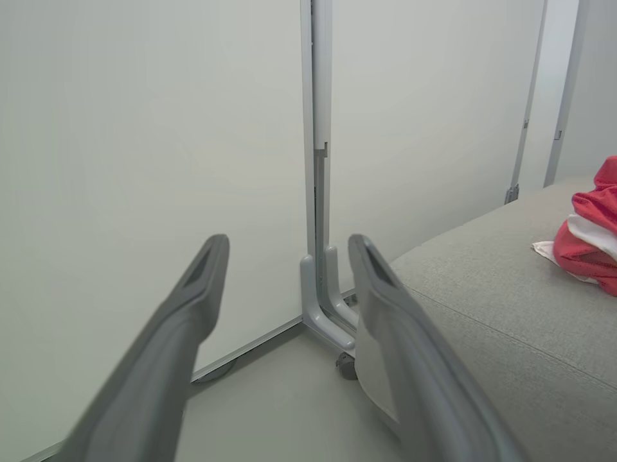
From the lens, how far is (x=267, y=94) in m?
0.565

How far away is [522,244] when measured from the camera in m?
0.491

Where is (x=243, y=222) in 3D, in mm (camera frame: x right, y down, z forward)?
(-127, -18, 613)

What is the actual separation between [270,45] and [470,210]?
993mm

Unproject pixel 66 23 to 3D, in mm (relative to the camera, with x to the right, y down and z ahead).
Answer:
(-305, -263, 363)

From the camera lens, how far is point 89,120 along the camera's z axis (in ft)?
1.345

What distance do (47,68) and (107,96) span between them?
0.237ft

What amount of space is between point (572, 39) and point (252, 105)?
4.085ft

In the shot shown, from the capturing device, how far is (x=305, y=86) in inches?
24.11

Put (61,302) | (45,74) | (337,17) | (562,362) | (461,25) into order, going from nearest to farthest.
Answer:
(562,362) → (45,74) → (61,302) → (337,17) → (461,25)

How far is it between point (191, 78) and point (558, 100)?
1349 mm

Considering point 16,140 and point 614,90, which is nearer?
point 16,140

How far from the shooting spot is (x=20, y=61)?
13.66 inches

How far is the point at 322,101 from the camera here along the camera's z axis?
2.136 feet

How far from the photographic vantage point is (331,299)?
0.829 metres

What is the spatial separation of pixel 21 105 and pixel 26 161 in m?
0.070

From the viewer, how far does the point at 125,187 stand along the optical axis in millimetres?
463

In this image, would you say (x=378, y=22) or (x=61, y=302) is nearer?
(x=61, y=302)

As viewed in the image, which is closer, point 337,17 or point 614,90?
point 337,17

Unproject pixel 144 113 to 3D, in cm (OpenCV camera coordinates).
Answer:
(-24.4, -17.6, 45.0)

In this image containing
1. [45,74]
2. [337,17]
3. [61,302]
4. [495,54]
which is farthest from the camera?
[495,54]

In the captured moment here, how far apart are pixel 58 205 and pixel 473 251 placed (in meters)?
0.612

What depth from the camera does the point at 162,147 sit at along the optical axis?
481mm
